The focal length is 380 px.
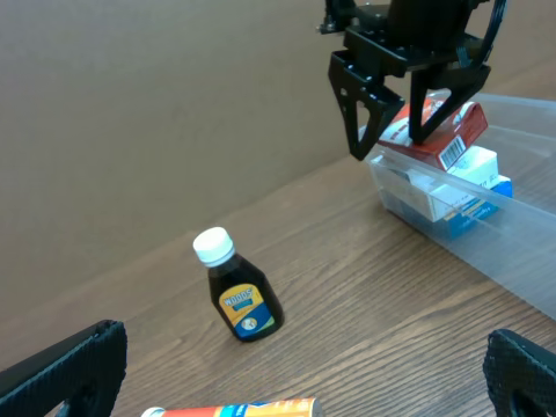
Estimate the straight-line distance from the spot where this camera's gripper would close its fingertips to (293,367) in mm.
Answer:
234

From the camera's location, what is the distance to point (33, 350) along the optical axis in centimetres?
50.7

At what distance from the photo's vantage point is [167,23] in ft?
1.661

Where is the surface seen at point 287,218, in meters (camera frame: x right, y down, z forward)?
(0.015, 0.014, 0.532)

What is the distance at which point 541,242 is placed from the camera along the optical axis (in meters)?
0.219

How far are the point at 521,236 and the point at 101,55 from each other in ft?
1.709

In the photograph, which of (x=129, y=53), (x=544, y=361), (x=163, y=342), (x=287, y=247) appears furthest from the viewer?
(x=129, y=53)

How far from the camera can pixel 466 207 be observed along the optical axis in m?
0.277

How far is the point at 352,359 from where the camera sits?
0.291 meters

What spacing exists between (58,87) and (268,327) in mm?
416

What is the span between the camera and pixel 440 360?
0.847 ft

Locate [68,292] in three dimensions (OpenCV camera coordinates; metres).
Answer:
(-0.327, 0.132, 0.612)

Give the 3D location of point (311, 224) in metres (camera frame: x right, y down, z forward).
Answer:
(0.044, 0.021, 0.493)

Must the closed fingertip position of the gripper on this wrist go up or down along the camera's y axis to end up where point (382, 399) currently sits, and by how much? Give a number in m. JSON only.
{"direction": "down", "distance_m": 0.098}

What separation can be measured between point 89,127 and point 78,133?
17 mm

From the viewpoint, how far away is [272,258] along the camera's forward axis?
18.11 inches

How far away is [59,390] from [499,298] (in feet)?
0.983

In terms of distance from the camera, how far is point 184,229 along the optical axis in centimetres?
62.4

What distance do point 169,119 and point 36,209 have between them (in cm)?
22.9

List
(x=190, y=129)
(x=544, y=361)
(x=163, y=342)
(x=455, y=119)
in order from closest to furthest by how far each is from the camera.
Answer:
1. (x=544, y=361)
2. (x=455, y=119)
3. (x=163, y=342)
4. (x=190, y=129)

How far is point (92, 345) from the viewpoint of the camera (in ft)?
0.274

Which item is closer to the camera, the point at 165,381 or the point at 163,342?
the point at 165,381

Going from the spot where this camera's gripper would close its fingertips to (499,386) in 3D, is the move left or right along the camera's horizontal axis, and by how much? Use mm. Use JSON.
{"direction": "right", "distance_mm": 46}

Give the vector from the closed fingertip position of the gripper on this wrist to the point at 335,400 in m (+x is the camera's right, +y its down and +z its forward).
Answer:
(0.036, 0.105, 0.173)

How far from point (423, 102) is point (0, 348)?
24.75 inches

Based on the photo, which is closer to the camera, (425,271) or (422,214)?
(425,271)

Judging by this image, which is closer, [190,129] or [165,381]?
[165,381]
